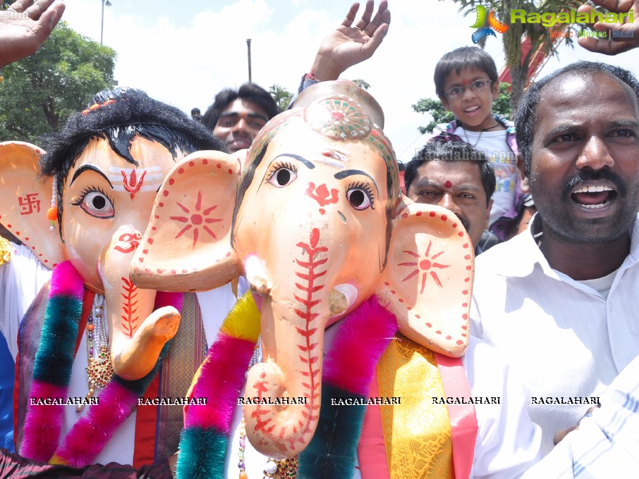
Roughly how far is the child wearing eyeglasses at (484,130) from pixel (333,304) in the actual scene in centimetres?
About 113.7 centimetres.

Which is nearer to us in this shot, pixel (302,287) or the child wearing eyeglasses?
Pixel (302,287).

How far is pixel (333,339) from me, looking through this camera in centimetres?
About 77.6 centimetres.

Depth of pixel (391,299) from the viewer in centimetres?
About 77.6 centimetres.

